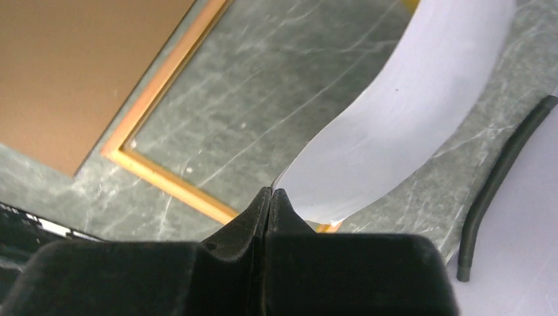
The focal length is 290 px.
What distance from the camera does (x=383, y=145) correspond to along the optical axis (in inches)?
8.67

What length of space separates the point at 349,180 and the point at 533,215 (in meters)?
0.512

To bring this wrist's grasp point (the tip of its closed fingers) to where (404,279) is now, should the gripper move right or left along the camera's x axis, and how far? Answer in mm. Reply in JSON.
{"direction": "right", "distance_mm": 19}

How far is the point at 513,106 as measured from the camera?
53.0cm

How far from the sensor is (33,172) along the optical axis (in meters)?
0.335

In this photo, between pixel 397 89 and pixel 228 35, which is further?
pixel 228 35

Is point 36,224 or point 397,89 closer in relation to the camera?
point 397,89

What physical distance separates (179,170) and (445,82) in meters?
0.320

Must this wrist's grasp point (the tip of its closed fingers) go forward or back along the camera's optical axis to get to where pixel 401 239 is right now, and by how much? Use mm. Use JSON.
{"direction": "back", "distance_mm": 115}

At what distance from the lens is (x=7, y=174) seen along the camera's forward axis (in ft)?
1.076

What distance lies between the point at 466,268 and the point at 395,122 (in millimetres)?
501

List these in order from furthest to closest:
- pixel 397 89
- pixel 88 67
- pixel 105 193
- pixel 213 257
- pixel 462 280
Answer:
pixel 462 280 > pixel 105 193 > pixel 88 67 > pixel 397 89 > pixel 213 257

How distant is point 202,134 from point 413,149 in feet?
0.865

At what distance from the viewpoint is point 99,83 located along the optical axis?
335mm

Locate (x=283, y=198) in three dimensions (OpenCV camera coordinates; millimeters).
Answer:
(0, 18, 121)

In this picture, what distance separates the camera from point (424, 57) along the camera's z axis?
0.200 m

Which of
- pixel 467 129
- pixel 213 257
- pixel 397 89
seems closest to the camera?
pixel 213 257

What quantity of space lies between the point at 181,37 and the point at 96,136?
15.9cm

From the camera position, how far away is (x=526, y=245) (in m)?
0.508

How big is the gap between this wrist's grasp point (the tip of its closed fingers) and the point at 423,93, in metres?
0.140

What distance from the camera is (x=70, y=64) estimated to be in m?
0.323

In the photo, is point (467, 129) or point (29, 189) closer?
point (29, 189)

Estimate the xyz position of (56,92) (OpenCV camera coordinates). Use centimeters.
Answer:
(-26.2, -7.4, 32.5)

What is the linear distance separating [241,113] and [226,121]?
0.024 m

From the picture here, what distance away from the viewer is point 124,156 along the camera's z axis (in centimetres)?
34.4

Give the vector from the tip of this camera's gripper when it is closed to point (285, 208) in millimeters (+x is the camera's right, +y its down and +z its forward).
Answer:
(6, 1, -42)

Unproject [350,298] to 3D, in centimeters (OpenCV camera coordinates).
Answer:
(0.7, 1.5, 2.9)
